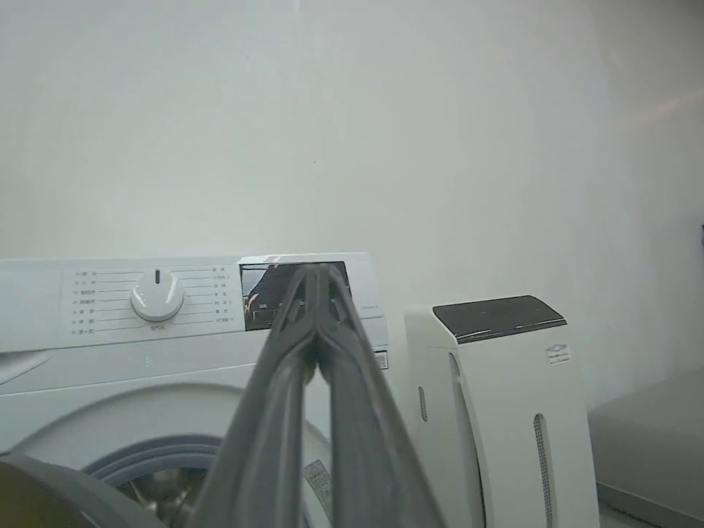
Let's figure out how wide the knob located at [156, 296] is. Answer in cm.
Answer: Approximately 5.9 centimetres.
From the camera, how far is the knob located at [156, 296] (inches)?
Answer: Maybe 16.0 inches.
